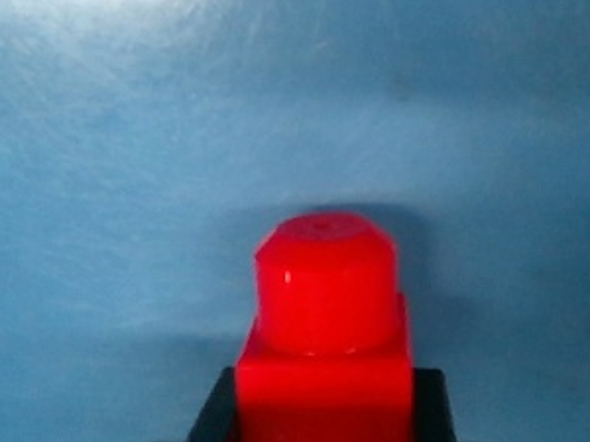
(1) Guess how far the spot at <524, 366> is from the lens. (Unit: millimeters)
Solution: Somewhere near 167 mm.
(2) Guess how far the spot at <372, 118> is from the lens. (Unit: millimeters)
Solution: Somewhere near 155 mm.
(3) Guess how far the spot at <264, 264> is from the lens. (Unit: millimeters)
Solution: Somewhere near 138 mm.
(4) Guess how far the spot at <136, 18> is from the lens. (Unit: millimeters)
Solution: Somewhere near 154 mm.
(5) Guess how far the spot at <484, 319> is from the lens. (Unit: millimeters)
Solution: Somewhere near 165 mm.
